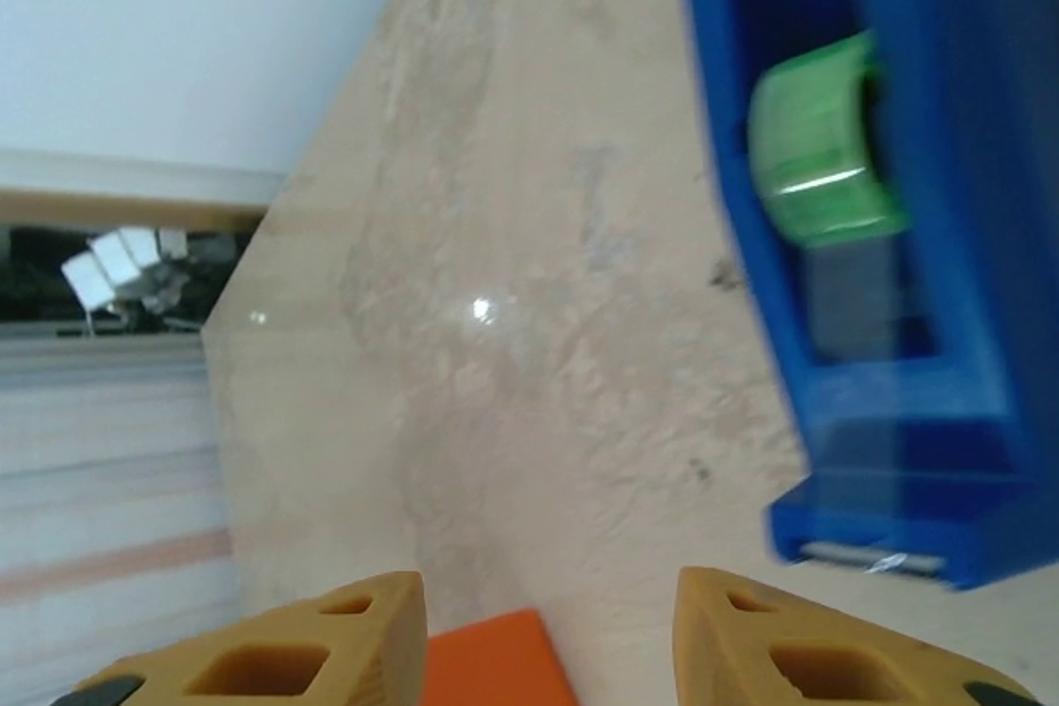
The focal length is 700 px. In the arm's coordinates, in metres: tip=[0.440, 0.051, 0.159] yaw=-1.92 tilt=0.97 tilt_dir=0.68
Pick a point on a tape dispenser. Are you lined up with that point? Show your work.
Tape dispenser: at (907, 282)
Spot straight below the gripper: (849, 509)
Offset right in the picture: about 0.008 m
Offset up in the picture: about 0.046 m
Picture right, in the arm's axes = (cos(yaw), sin(yaw)) = (cos(-1.92), sin(-1.92)) = (-0.342, -0.940)
Picture up, in the arm's axes = (-sin(yaw), cos(yaw)) = (0.940, -0.342)
Move = offset right * picture right + offset up * picture up = 0.008 * (-0.342, -0.940) + 0.046 * (0.940, -0.342) = (0.041, -0.023) m
Goal = tip + move = (0.440, 0.051) + (0.041, -0.023) = (0.481, 0.028) m
Length of the move = sqrt(0.041^2 + (-0.023)^2) = 0.047 m
Lined up (within 0.02 m)? 0.047 >= 0.02, so no
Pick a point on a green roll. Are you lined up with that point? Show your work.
Green roll: at (818, 141)
Spot straight below the gripper: (849, 509)
Offset right in the picture: about 0.000 m
Offset up in the picture: about 0.072 m
Picture right, in the arm's axes = (cos(yaw), sin(yaw)) = (cos(-1.92), sin(-1.92)) = (-0.342, -0.940)
Picture up, in the arm's axes = (-sin(yaw), cos(yaw)) = (0.940, -0.342)
Move = offset right * picture right + offset up * picture up = 0.000 * (-0.342, -0.940) + 0.072 * (0.940, -0.342) = (0.068, -0.025) m
Goal = tip + move = (0.440, 0.051) + (0.068, -0.025) = (0.508, 0.026) m
Length of the move = sqrt(0.068^2 + (-0.025)^2) = 0.072 m
Lined up (within 0.02 m)? 0.072 >= 0.02, so no
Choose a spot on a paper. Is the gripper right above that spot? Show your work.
Paper: at (506, 698)
Spot straight below the gripper: (849, 509)
Offset right in the picture: about -0.177 m
Offset up in the picture: about -0.126 m
Picture right, in the arm's axes = (cos(yaw), sin(yaw)) = (cos(-1.92), sin(-1.92)) = (-0.342, -0.940)
Picture up, in the arm's axes = (-sin(yaw), cos(yaw)) = (0.940, -0.342)
Move = offset right * picture right + offset up * picture up = -0.177 * (-0.342, -0.940) + (-0.126) * (0.940, -0.342) = (-0.058, 0.209) m
Goal = tip + move = (0.440, 0.051) + (-0.058, 0.209) = (0.382, 0.260) m
Length of the move = sqrt((-0.058)^2 + 0.209^2) = 0.217 m
Lined up (within 0.02 m)? 0.217 >= 0.02, so no
